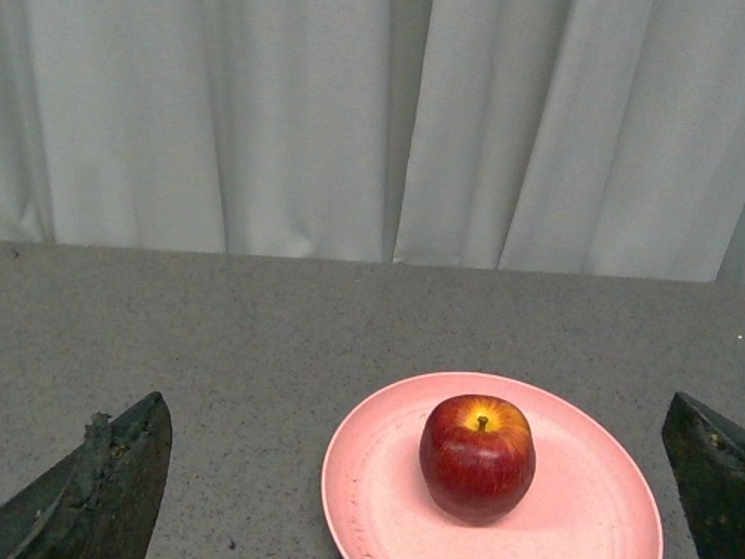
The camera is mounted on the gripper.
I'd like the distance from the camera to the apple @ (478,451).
Around 365mm
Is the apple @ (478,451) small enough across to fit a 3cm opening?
No
